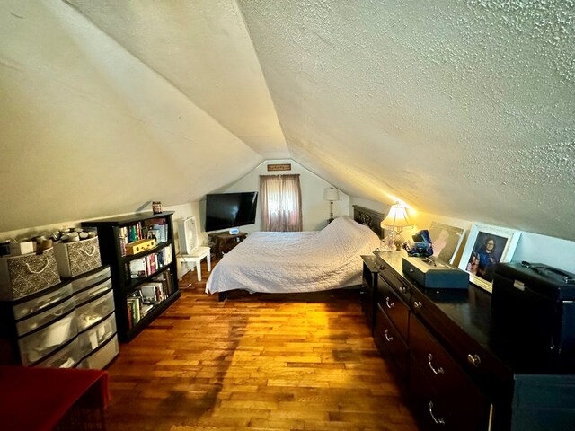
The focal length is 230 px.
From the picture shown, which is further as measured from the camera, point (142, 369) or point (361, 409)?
point (142, 369)

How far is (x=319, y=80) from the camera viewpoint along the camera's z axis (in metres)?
1.05

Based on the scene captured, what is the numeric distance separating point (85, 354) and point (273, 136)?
9.17ft

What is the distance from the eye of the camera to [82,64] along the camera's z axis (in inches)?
45.8

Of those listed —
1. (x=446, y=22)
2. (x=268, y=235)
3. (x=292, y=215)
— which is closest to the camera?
(x=446, y=22)

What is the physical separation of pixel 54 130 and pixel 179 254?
268 cm

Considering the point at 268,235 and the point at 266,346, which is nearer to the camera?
the point at 266,346

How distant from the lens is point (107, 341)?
2.08 m

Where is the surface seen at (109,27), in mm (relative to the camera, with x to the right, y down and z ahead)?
(-802, -846, 1045)

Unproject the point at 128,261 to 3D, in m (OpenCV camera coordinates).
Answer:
(-1.68, 0.49, 2.47)

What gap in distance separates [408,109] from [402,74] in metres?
0.19

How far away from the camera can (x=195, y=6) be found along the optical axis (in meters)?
0.88

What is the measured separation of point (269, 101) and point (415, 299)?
1.76m

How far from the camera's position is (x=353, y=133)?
1.44 m

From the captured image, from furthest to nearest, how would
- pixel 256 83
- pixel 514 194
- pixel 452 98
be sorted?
pixel 256 83, pixel 514 194, pixel 452 98

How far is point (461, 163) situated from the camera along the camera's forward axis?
1058mm

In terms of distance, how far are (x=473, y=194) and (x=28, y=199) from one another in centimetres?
280

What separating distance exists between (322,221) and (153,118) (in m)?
4.53

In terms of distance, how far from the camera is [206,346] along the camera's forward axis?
90.7 inches

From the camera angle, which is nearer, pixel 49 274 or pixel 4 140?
pixel 4 140

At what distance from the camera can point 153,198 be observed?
3.00 metres

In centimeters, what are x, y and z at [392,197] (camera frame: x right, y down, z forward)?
(120, -21, 266)

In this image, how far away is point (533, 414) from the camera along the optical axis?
0.79m
